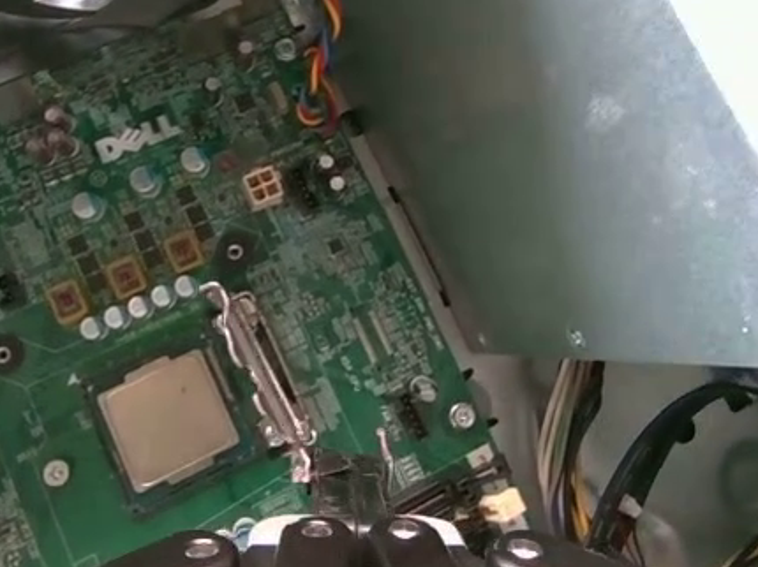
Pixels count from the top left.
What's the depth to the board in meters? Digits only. 0.215
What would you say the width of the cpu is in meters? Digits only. 0.033
